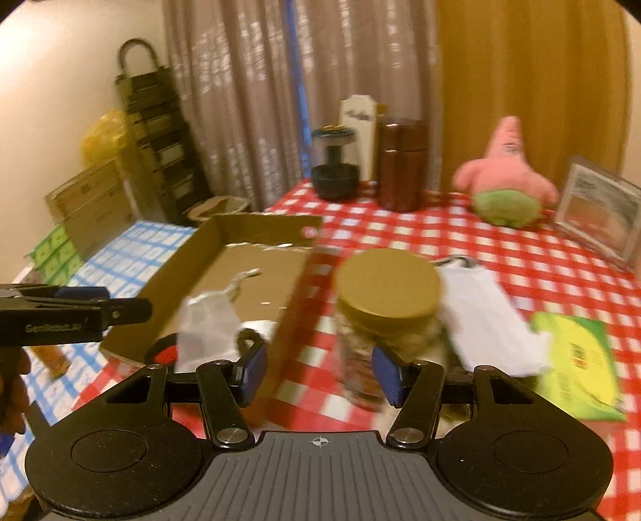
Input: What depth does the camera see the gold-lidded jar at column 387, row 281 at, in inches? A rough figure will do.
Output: Roughly 9 inches from the viewpoint.
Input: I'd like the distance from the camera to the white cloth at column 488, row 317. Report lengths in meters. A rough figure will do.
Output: Looks like 0.26 meters.
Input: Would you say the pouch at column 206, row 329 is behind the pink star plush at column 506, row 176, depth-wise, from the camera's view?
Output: no
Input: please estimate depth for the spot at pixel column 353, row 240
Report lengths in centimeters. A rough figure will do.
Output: Approximately 55 centimeters.
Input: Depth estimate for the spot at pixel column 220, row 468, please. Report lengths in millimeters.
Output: Approximately 49 millimeters.
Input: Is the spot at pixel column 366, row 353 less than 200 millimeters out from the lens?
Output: no
